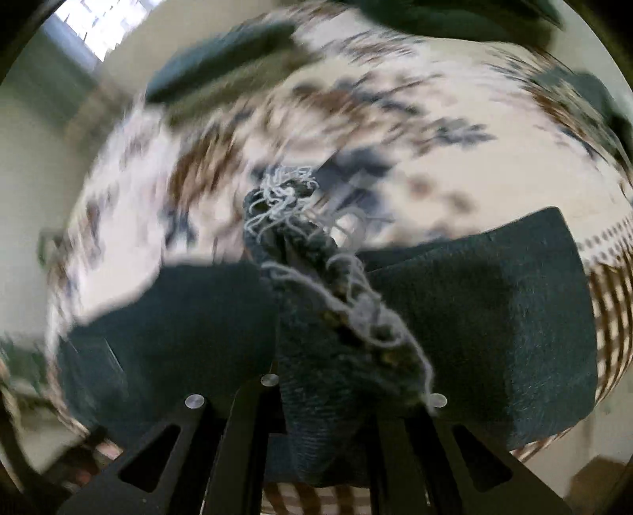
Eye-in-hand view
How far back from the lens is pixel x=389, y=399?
Its depth is about 6.5 centimetres.

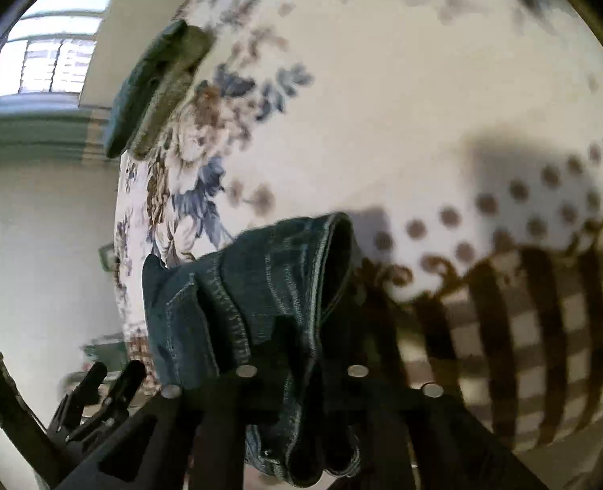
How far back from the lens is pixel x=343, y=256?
Its depth is about 10.6 centimetres.

